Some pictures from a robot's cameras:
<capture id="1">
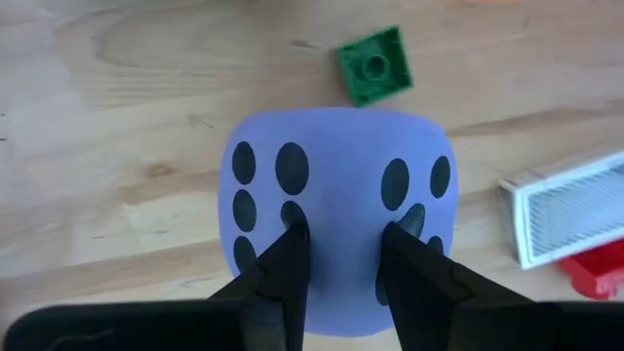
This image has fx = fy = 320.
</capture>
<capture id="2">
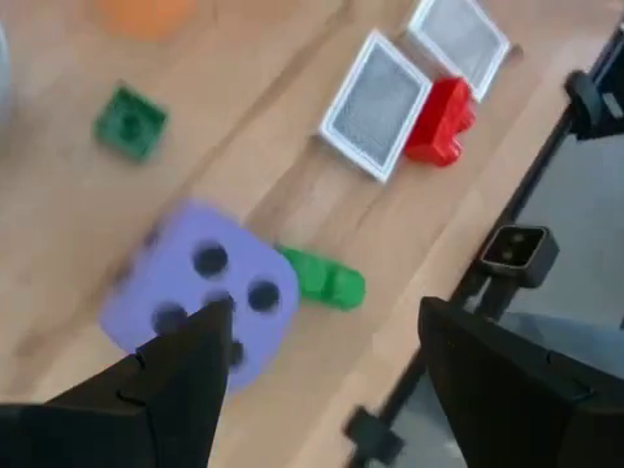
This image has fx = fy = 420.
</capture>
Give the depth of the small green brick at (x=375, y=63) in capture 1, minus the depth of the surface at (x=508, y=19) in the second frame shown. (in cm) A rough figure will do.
-23
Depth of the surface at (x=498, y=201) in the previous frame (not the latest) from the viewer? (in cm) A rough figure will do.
22
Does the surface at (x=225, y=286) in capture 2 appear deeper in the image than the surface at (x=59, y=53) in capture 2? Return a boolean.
false
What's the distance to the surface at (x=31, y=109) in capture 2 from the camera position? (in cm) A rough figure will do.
22
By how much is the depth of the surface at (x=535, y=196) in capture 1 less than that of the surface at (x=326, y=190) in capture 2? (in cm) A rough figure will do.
11
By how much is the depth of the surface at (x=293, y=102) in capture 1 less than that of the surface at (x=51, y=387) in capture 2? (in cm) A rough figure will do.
4
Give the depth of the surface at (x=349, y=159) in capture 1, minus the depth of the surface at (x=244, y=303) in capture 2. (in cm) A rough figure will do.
-11
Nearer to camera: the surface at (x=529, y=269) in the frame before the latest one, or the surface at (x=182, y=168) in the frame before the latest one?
surface at (x=182, y=168) in the frame before the latest one
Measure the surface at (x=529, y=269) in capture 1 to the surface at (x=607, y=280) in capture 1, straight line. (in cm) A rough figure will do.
4
